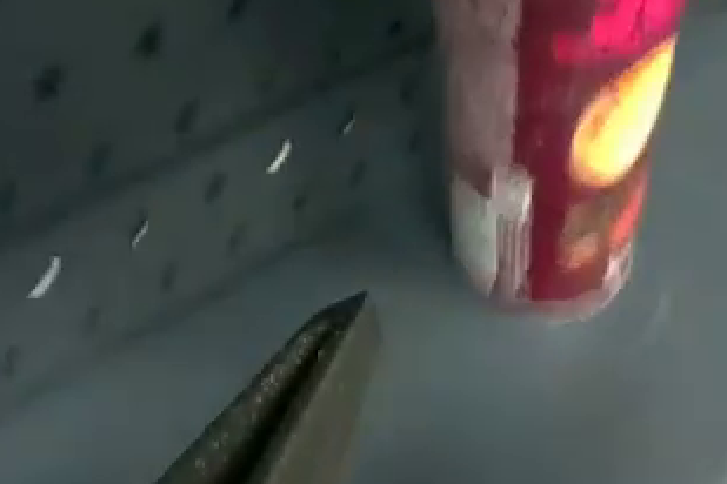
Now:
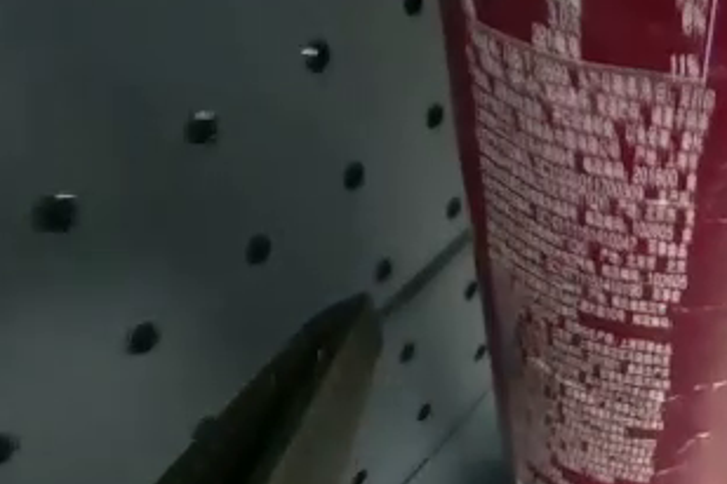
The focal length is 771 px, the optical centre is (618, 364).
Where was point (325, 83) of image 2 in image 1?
out of view
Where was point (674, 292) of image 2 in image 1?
[515, 28]
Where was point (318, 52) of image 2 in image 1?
out of view
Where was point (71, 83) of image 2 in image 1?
out of view
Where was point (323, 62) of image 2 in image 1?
out of view
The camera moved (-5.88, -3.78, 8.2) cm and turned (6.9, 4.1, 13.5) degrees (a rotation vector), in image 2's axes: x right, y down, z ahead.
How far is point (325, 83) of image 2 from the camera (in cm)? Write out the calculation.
Same point in image 1: out of view, so can't triangulate
Depth by eye ≈ 13.4 cm
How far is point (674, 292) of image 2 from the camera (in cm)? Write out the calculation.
Same point in image 1: (515, 28)
Lens distortion: small
Corrected for the turn = (515, 28) rotated by (-6.9, -4.1, -13.5) degrees = (401, 167)
Disparity in x = 401 - 674 = -273 px
Pixels from centre = 401 - 618 = -217 px
Depth = (focal length * move right - pixels from centre * move ahead) / disparity = (771 * (-5.88) - (-217) * 8.2) / (-273) = (-4533.48 - (-1779.4)) / (-273) = -2754.08 / (-273) = 10.1 cm
